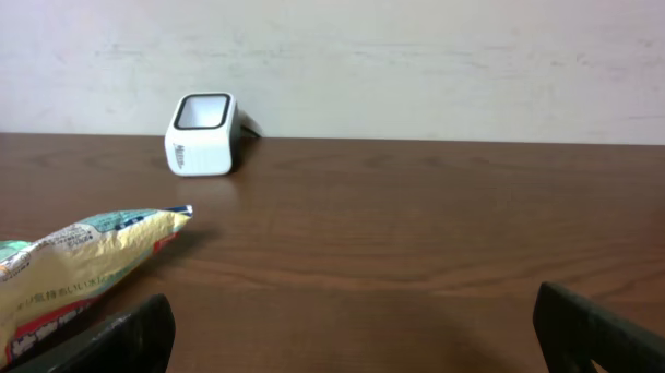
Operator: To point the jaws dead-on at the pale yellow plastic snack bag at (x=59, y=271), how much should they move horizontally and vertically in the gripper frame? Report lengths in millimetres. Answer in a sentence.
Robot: The gripper should go 204 millimeters to the left and 82 millimeters down.
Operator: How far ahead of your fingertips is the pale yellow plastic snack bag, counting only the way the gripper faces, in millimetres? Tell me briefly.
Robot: Approximately 129 millimeters.
